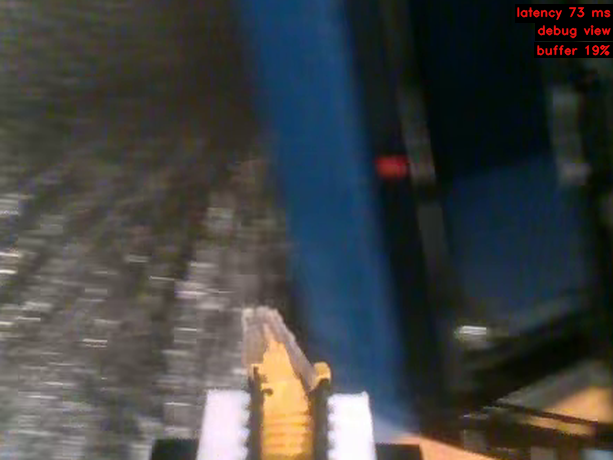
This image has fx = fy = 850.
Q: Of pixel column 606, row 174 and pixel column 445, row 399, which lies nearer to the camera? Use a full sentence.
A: Out of pixel column 606, row 174 and pixel column 445, row 399, closest to the camera is pixel column 606, row 174.
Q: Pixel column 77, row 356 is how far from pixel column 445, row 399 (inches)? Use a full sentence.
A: A straight line from pixel column 445, row 399 to pixel column 77, row 356 would be 7.9 inches long.
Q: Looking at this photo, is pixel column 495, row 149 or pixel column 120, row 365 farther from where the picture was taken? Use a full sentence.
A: Comparing how far pixel column 495, row 149 and pixel column 120, row 365 are from the camera, the farther is pixel column 495, row 149.
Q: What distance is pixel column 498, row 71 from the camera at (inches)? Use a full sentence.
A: From the viewpoint of this photo, pixel column 498, row 71 is 17.7 inches away.
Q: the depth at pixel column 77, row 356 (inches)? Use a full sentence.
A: The distance between the lens and pixel column 77, row 356 is 12.5 inches.
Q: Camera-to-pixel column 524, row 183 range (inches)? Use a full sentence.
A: From the lens, pixel column 524, row 183 is about 18.2 inches away.
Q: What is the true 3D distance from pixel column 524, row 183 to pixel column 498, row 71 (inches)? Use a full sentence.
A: The 3D distance between pixel column 524, row 183 and pixel column 498, row 71 comes to 2.4 inches.
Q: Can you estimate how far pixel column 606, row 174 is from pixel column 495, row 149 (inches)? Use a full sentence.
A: The distance of pixel column 495, row 149 from pixel column 606, row 174 is about 5.6 inches.
